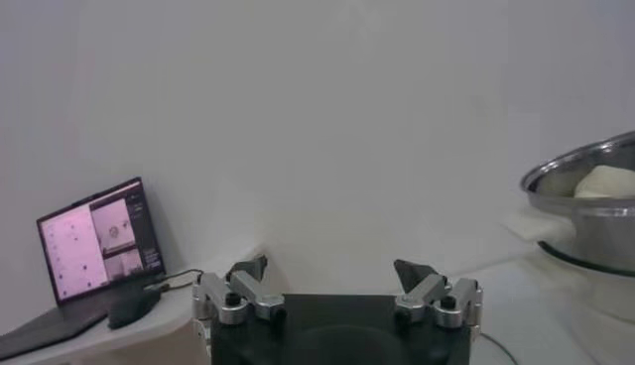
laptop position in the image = (95, 243)
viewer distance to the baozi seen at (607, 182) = 0.41 m.
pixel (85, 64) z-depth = 0.83 m.
